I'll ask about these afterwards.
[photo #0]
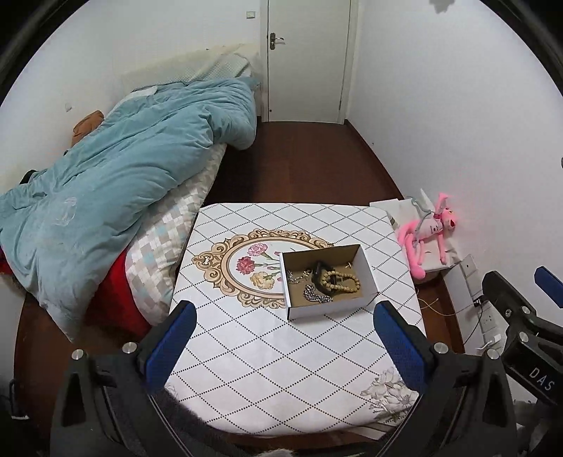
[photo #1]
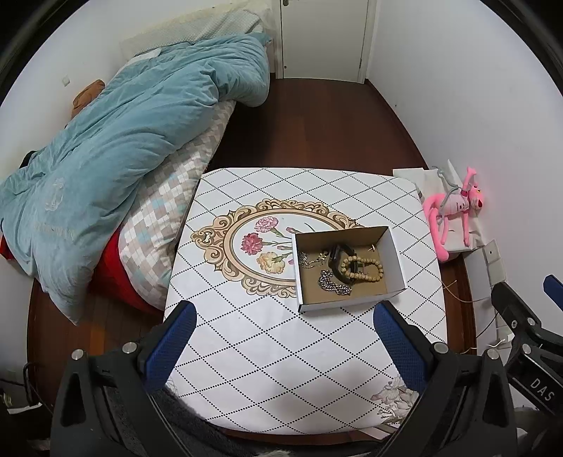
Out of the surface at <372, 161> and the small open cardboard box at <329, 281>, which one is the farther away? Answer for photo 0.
surface at <372, 161>
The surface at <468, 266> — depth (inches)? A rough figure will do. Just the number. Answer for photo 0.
27
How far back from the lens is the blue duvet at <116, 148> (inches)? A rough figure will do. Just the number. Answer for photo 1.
14
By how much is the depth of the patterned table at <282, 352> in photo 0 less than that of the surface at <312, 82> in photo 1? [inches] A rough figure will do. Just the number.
53
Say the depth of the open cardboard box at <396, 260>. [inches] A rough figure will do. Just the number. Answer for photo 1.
13
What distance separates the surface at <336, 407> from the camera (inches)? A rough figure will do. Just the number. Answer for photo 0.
12
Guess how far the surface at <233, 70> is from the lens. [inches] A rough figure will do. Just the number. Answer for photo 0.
59
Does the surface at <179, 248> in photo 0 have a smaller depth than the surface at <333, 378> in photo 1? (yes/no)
No
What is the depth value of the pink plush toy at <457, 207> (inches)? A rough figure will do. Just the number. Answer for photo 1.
26
